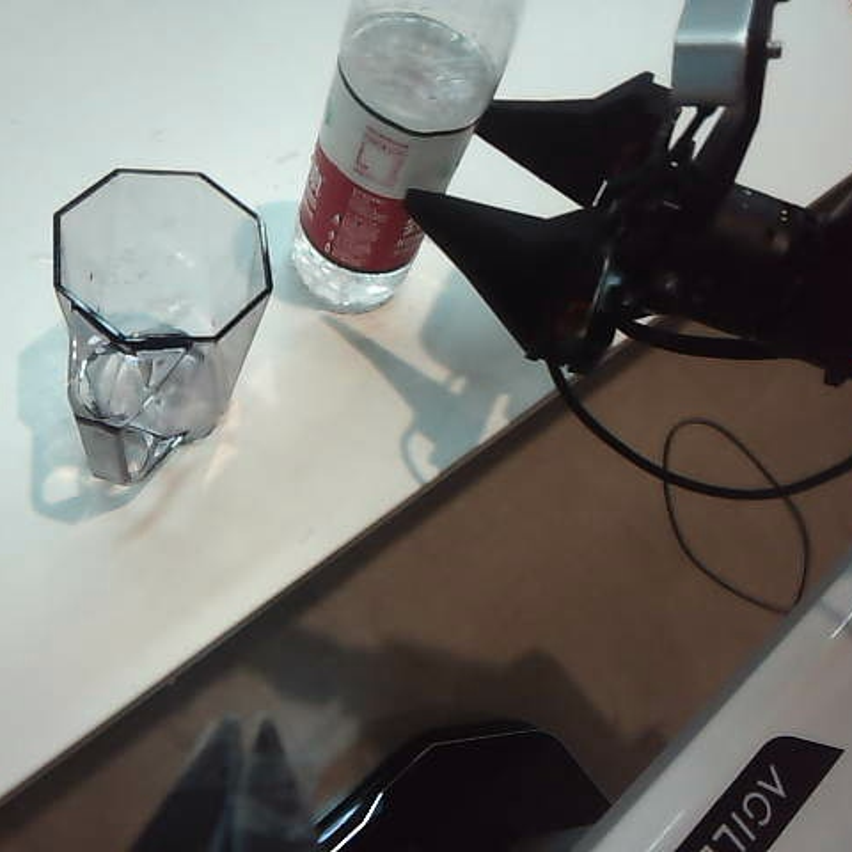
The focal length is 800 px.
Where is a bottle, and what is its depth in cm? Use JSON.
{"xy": [421, 66], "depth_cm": 30.2}
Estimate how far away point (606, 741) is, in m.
0.916
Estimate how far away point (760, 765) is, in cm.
30.5
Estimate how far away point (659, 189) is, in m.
0.312
